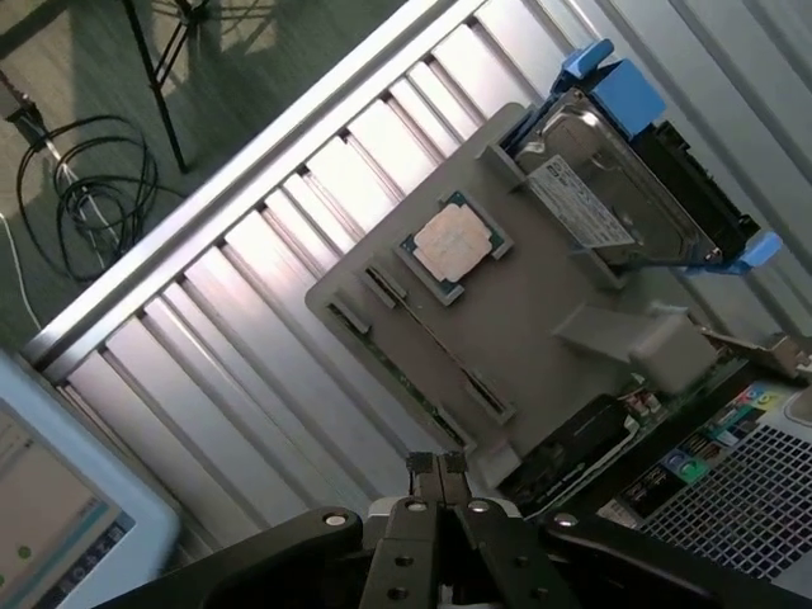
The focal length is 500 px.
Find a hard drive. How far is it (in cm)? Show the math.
Position in the image: (636, 199)
Endpoints: (553, 104), (698, 266)
Size in the image = sqrt((698 - 553)**2 + (266 - 104)**2) = 217 px
Actual size ~ 9.9 cm
Distance = focal length * actual size / size in the image = 500 * 9.9 / 217 = 22.8 cm
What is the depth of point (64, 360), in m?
0.367
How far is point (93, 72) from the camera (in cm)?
117.7
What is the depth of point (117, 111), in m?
1.180
